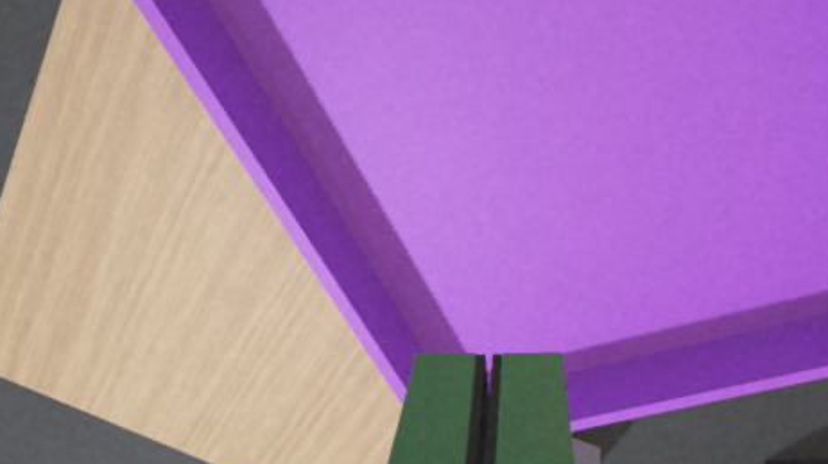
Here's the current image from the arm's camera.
How far apart are the jaw tips and the tray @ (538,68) in inches?

7.9

To grab point (74,335), do I steer left or right?

left

Approach-axis distance from fingertips to point (74,335), please. Use inches.

8.1

